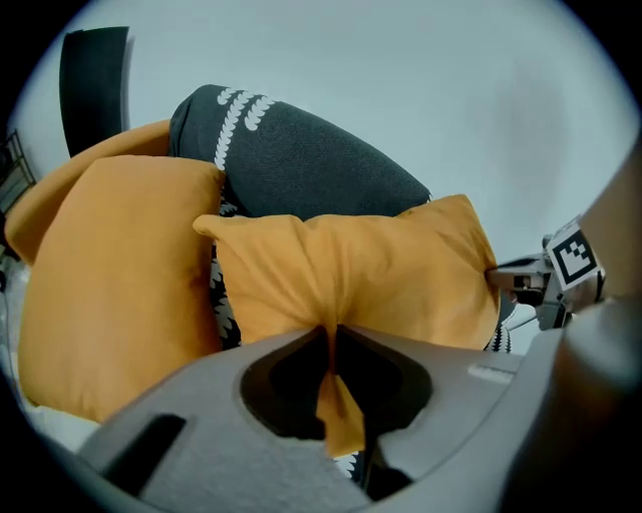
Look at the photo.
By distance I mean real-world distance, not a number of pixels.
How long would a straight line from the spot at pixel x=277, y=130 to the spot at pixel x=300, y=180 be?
That's roughly 128 millimeters.
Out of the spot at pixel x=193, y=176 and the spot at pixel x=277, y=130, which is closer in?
Closer: the spot at pixel x=193, y=176
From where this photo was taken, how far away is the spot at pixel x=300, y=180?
Looks like 315 millimeters.
